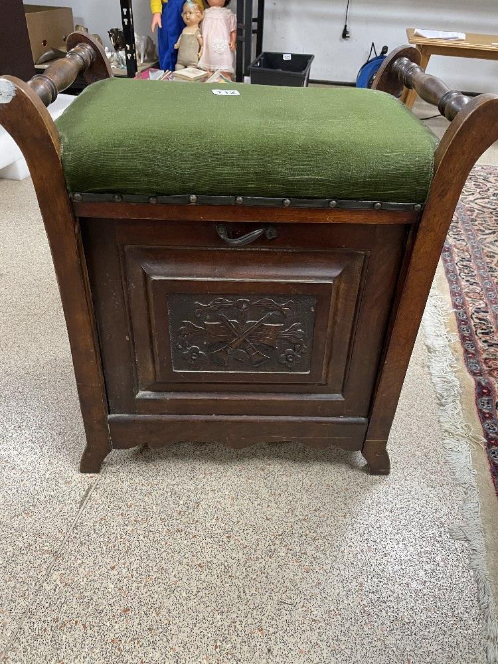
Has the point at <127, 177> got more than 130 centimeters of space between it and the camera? no
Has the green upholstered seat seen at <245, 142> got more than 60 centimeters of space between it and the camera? yes
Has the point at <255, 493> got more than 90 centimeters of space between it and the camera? yes
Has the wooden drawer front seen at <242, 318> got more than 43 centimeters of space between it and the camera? yes
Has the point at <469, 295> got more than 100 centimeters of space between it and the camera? yes
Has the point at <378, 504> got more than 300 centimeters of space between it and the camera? no
